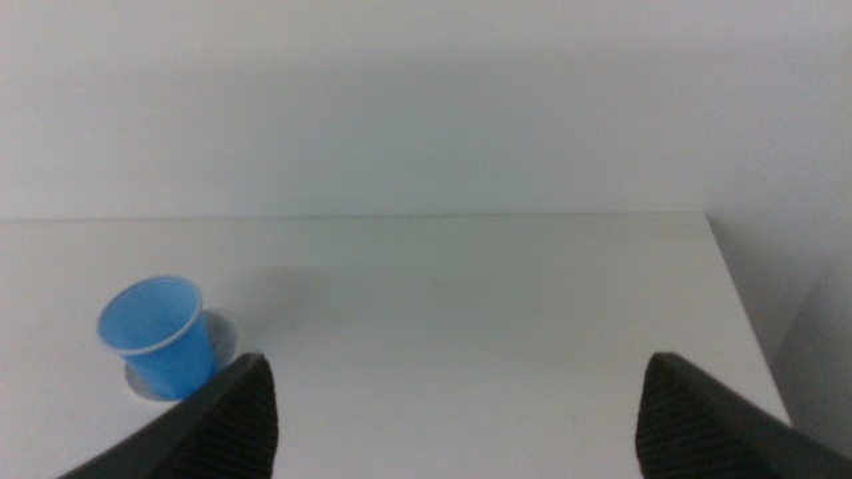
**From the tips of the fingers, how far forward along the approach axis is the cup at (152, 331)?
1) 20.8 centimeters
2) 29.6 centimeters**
2

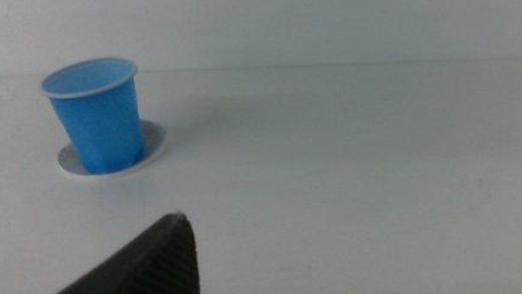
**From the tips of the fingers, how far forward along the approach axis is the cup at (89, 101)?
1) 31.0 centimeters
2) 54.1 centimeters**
1

